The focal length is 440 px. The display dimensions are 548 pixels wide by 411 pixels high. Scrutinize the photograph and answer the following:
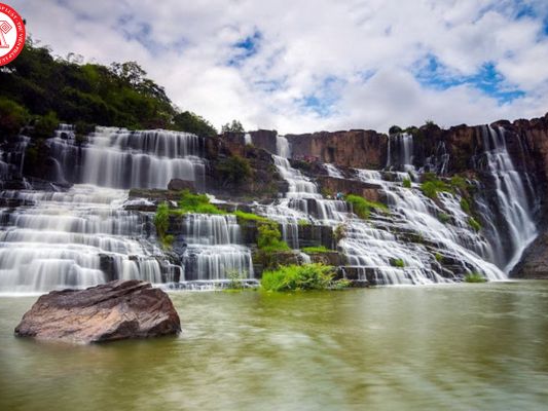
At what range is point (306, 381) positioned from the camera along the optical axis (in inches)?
171

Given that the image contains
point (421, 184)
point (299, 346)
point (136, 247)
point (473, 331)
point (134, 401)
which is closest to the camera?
point (134, 401)

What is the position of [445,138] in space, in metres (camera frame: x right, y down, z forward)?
(17.56, -6.89, 45.37)

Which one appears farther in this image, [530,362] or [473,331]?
[473,331]

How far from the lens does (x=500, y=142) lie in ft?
140

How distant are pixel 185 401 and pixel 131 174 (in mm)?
26378

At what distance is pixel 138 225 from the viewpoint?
1761 centimetres

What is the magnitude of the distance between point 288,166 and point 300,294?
22.3m

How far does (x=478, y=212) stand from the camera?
35.6 meters

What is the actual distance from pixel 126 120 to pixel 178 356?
3582 centimetres

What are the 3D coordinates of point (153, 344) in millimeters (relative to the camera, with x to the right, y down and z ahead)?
(-1603, 1856, 5847)

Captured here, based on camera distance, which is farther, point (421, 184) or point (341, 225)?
point (421, 184)

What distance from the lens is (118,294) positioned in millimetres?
6586

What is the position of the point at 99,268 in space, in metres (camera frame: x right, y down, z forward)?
(-5.72, 2.07, 14.34)

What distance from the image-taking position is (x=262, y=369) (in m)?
4.82

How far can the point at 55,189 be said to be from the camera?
2374 cm

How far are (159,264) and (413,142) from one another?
37822 mm

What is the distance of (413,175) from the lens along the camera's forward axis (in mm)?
38722

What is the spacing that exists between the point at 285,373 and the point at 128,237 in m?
13.6

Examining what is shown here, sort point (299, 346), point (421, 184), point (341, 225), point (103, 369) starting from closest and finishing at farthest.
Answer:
point (103, 369) → point (299, 346) → point (341, 225) → point (421, 184)

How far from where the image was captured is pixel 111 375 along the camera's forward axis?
4331mm

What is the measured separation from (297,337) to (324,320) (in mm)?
1885
